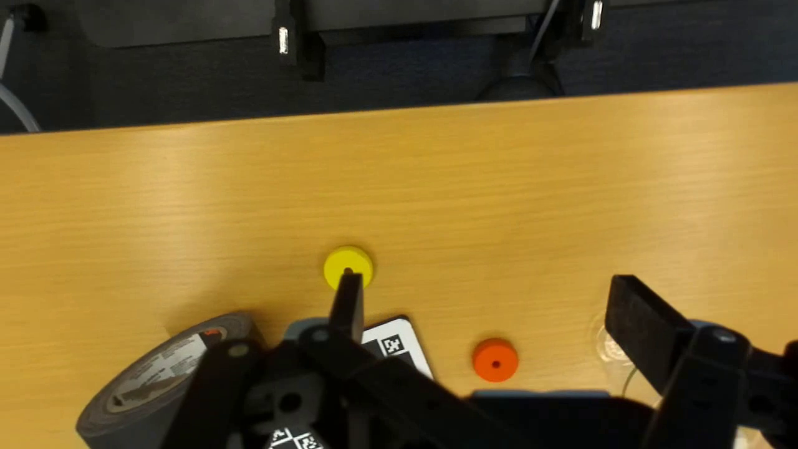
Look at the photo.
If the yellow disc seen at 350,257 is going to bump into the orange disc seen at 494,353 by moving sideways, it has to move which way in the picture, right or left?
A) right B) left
A) right
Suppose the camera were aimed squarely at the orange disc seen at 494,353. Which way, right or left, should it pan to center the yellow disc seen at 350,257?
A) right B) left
B) left
